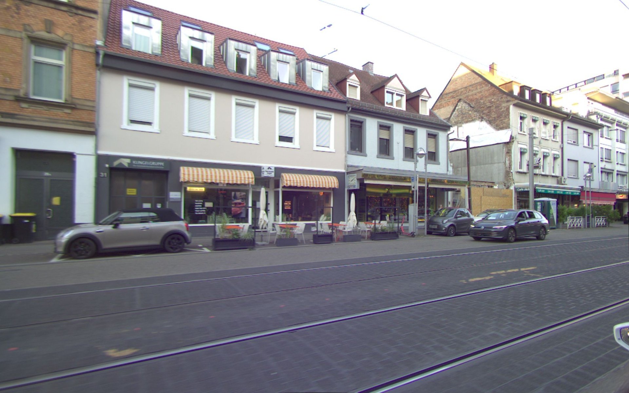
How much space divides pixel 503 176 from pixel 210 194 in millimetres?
24698

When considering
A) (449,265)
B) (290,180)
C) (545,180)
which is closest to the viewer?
(449,265)

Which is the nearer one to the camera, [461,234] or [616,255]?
[616,255]

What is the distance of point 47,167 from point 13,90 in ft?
9.18

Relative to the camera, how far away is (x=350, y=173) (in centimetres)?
1882

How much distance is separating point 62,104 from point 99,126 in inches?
53.8

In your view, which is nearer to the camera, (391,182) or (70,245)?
(70,245)

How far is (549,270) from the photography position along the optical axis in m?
7.21

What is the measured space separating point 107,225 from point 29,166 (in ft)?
18.4

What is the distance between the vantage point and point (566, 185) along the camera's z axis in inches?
1194

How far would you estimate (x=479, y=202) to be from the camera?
26.0 m

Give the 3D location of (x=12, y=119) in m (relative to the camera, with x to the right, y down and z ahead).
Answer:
(-11.00, -2.77, 11.65)

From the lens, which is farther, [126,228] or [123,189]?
[123,189]

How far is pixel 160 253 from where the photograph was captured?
10.3 meters

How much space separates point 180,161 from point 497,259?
1300 centimetres

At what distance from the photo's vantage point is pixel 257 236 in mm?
14607

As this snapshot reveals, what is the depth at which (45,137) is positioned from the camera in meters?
12.3

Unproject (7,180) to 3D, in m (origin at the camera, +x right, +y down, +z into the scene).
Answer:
(-11.30, -0.66, 11.79)

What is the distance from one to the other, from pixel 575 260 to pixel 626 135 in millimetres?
50621

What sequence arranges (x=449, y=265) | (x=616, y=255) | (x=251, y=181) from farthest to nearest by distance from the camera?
(x=251, y=181)
(x=616, y=255)
(x=449, y=265)

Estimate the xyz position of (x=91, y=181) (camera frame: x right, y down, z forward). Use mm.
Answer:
(-9115, -684, 13053)

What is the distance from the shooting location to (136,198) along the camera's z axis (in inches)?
556

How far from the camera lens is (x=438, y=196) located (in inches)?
947
